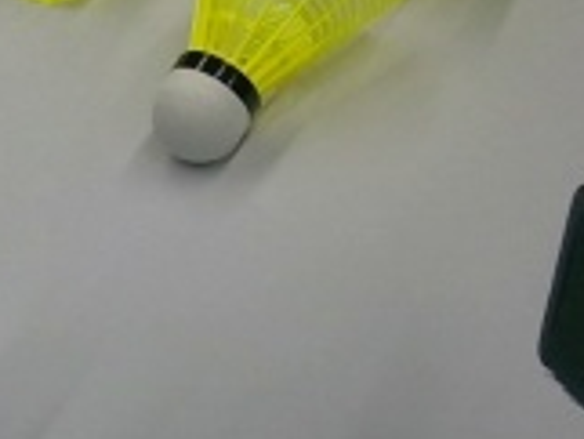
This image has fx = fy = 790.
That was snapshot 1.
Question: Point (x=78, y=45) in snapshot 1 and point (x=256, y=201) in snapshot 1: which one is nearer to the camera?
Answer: Point (x=256, y=201) in snapshot 1.

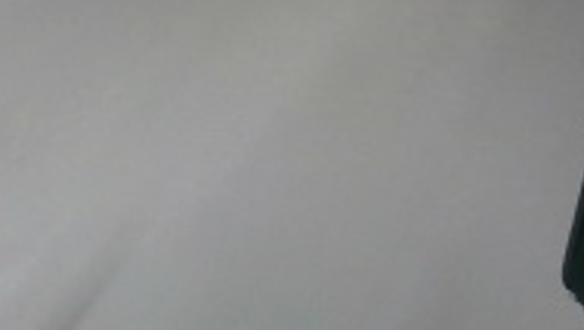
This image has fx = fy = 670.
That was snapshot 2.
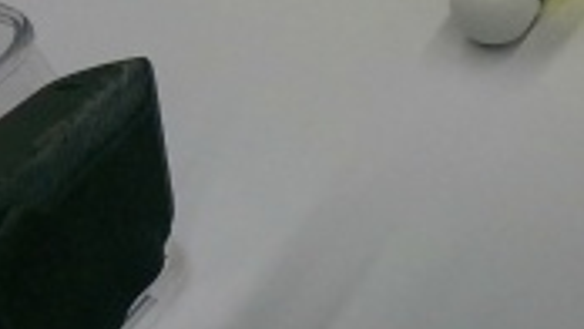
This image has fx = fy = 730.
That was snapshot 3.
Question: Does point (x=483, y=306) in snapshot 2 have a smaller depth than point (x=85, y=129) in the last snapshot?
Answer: No.

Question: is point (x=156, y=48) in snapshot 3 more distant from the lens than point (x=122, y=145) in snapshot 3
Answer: Yes.

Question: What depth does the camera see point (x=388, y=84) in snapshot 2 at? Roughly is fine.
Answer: 9 inches.

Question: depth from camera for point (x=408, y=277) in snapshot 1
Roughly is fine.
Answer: 8 inches.

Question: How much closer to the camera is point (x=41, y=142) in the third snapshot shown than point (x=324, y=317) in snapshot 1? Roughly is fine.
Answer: 4 inches.

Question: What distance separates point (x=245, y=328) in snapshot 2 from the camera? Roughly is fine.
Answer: 7 inches.

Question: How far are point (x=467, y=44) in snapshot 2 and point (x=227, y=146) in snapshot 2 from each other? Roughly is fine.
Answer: 4 inches.

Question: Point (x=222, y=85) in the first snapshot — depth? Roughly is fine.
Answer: 8 inches.

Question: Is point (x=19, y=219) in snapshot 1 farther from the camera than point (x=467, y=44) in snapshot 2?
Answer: No.

